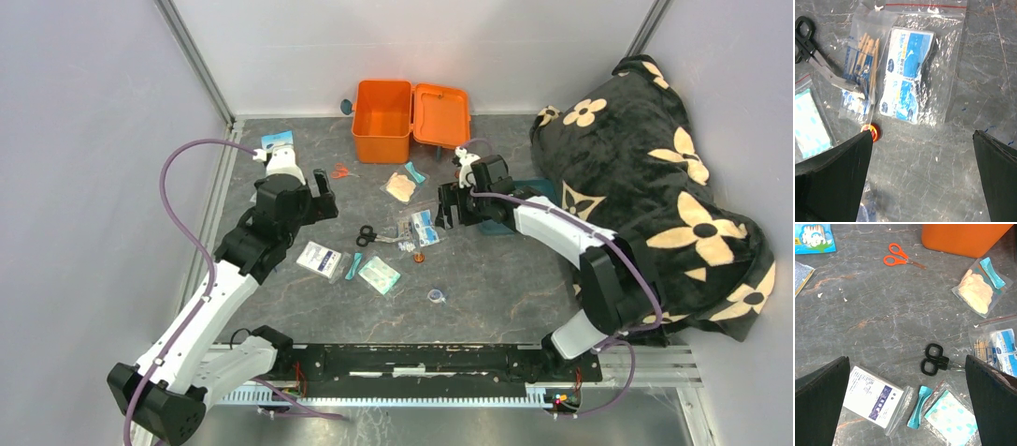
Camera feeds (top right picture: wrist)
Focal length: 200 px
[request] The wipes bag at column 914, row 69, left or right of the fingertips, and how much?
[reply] left 0.9 centimeters
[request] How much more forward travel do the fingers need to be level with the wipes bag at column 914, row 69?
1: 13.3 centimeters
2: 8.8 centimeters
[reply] 2
